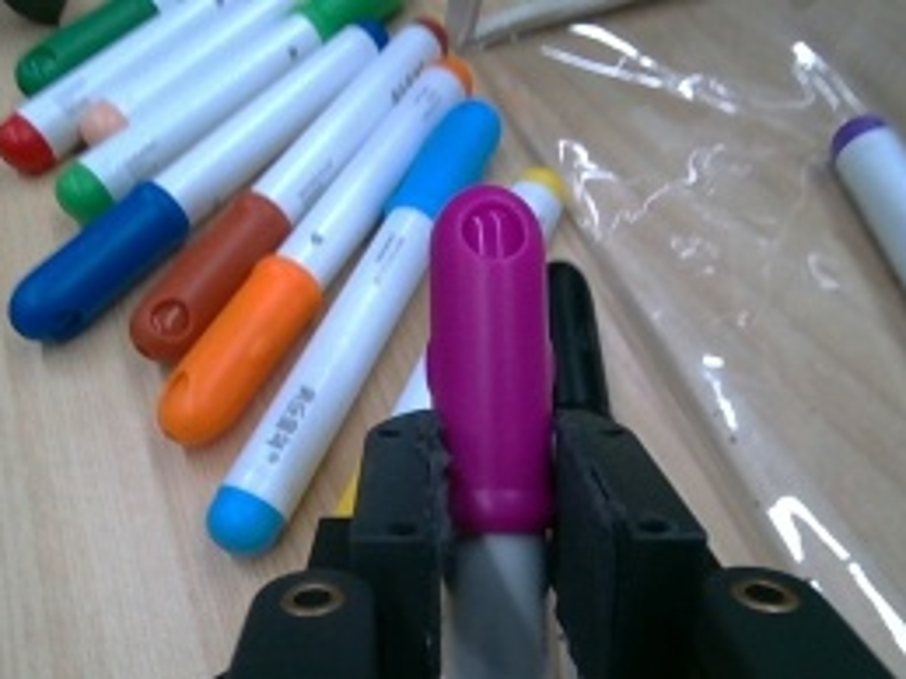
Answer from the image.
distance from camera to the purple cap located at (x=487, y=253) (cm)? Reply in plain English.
The camera is separated from the purple cap located at (x=487, y=253) by 11.2 centimetres.
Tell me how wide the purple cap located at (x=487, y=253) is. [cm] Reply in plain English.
A gripper closing on the purple cap located at (x=487, y=253) needs an opening of about 1.7 centimetres.
